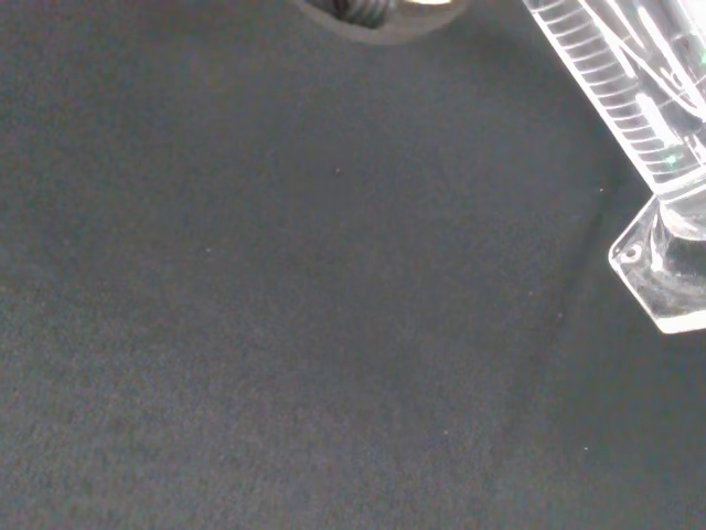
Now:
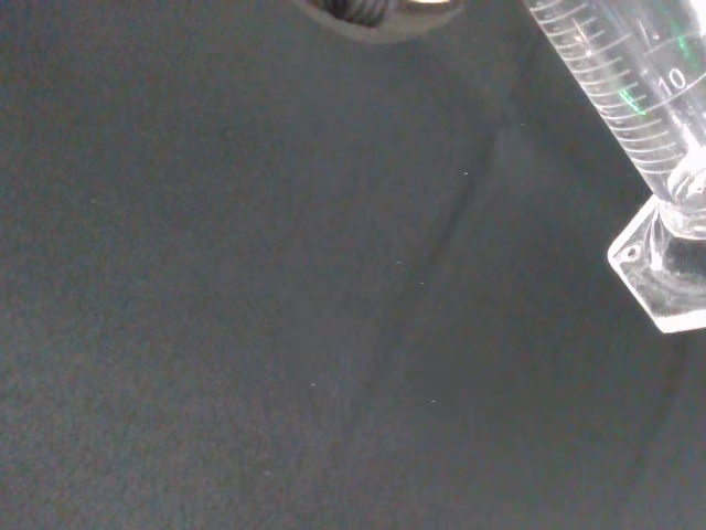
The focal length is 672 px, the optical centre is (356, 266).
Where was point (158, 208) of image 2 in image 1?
[271, 252]
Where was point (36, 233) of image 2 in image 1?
[157, 286]
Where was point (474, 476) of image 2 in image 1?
out of view
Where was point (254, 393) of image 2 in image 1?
[382, 442]
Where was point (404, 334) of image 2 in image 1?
[543, 372]
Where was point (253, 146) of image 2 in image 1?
[363, 181]
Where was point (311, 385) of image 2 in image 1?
[443, 432]
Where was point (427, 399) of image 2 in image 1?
[577, 445]
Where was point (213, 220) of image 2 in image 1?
[327, 260]
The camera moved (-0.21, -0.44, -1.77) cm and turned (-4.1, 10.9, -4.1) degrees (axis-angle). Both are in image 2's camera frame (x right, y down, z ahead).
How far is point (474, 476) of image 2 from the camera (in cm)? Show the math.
Same point in image 1: out of view, so can't triangulate
Depth by eye ≈ 36.5 cm
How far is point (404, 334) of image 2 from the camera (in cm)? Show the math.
Same point in image 1: (543, 372)
Lens distortion: small
Corrected for the turn = (543, 372) rotated by (4.1, -10.9, 4.1) degrees = (404, 329)
Shift in y = 329 − 334 = -5 px, too small to triangulate
Depth by eye ≈ 32.7 cm
